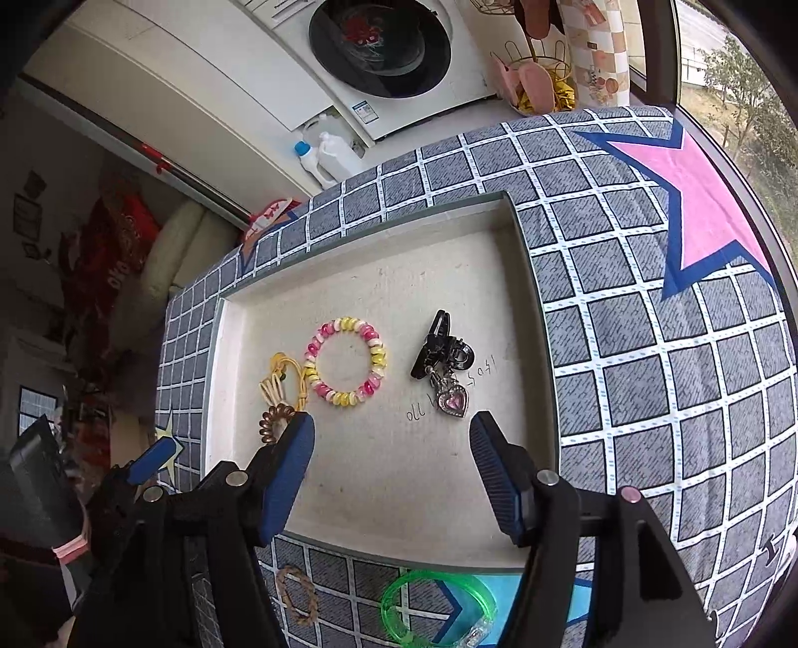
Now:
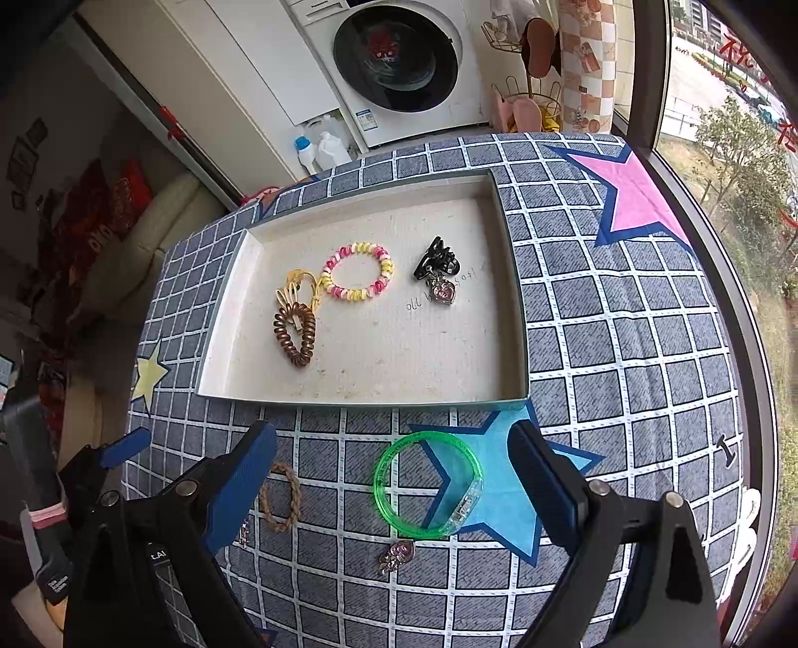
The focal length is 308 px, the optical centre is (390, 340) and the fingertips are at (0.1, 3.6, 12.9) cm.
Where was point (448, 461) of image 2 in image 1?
[459, 594]
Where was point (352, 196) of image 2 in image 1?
[329, 250]
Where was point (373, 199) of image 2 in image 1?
[353, 251]
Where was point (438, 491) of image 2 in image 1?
[448, 616]
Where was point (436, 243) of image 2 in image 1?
[439, 322]
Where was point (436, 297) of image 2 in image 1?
[443, 407]
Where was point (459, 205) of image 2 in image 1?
[469, 245]
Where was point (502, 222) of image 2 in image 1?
[528, 275]
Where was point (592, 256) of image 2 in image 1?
[659, 318]
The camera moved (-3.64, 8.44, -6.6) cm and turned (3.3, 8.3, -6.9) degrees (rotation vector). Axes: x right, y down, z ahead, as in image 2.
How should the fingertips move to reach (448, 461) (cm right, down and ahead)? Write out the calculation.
Match in image 1: (459, 594)
Lens distortion: too large to triangulate
Depth ≈ 19.9 cm
Right of the camera ≈ 4.0 cm
Down from the camera ≈ 8.4 cm
Offset = (right, down, depth) − fingertips = (4.0, 8.4, 19.9) − (0.1, 3.6, 12.9) = (3.9, 4.8, 7.0) cm
Between the fingers? no
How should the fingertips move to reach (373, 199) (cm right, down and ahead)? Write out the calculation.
Match in image 1: (353, 251)
Lens distortion: too large to triangulate
Depth ≈ 29.1 cm
Right of the camera ≈ -1.7 cm
Down from the camera ≈ -14.5 cm
Offset = (right, down, depth) − fingertips = (-1.7, -14.5, 29.1) − (0.1, 3.6, 12.9) = (-1.8, -18.1, 16.2) cm
Between the fingers? no
